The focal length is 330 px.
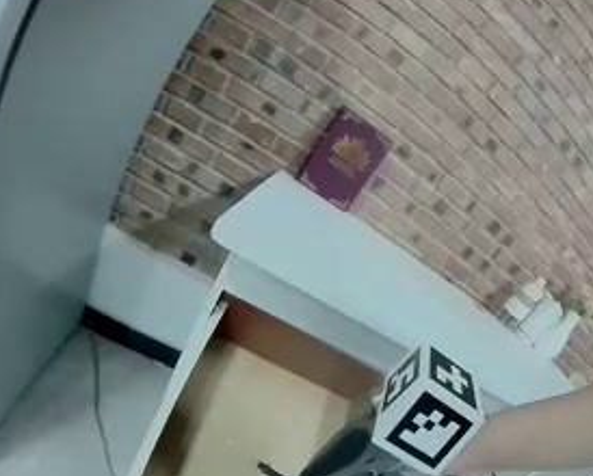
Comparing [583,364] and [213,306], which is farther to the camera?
[583,364]

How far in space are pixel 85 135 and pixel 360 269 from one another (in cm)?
54.9

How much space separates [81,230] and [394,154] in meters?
0.798

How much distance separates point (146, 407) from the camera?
2.795 ft

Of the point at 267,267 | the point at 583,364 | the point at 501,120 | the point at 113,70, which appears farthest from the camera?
the point at 583,364

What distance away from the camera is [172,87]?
0.843 m

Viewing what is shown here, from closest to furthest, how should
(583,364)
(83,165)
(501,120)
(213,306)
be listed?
(213,306) < (83,165) < (501,120) < (583,364)

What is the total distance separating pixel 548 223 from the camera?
89.3cm

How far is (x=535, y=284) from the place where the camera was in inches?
34.41

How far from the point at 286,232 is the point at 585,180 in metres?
1.037

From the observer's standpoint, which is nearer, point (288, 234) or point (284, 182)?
point (288, 234)

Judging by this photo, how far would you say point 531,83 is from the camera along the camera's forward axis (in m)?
0.775

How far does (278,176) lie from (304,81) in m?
0.263

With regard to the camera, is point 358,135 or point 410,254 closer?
point 358,135

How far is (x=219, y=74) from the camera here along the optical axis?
83.2 cm

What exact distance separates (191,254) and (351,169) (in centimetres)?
51.3

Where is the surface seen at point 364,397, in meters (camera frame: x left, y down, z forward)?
(-0.108, 0.266, 0.495)

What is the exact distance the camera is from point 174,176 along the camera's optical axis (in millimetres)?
911

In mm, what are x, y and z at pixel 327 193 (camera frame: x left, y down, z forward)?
(-79, -116, 863)

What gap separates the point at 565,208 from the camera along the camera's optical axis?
873 millimetres

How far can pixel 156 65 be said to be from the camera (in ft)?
2.254

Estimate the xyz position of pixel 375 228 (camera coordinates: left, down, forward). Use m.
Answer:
(-0.224, -0.032, 0.933)

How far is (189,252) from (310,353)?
59.5 cm
